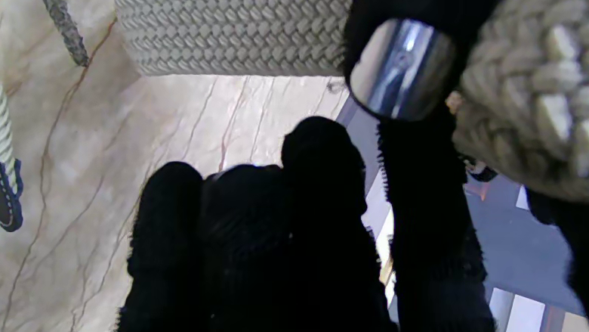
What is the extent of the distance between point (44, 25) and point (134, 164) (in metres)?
0.094

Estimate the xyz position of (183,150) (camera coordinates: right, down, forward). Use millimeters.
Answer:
(-76, -11, 300)

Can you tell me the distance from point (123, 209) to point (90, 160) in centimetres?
4.4

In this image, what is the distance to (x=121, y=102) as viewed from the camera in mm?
241

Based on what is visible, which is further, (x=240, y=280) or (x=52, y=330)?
(x=52, y=330)

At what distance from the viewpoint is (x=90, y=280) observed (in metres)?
0.263

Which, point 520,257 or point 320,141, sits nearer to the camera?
point 320,141

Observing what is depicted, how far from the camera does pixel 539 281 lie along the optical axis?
352 millimetres

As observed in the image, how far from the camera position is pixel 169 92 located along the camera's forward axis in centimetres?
27.1

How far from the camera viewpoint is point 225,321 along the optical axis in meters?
0.085

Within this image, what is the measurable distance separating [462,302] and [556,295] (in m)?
0.322

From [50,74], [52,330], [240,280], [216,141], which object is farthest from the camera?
[216,141]

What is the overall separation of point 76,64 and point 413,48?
0.194 m

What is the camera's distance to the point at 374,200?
460 mm

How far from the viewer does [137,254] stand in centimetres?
10.4

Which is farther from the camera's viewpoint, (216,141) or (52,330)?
(216,141)

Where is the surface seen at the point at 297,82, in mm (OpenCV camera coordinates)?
(5, -84, 420)

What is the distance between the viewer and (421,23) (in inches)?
2.53

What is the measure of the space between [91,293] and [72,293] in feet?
0.045

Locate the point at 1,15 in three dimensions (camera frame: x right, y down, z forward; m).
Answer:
(-0.116, -0.060, 0.178)

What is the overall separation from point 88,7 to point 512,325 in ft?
1.261

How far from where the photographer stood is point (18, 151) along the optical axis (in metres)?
0.201

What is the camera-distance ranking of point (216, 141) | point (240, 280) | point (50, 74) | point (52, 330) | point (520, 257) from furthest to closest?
point (520, 257) > point (216, 141) > point (52, 330) > point (50, 74) > point (240, 280)
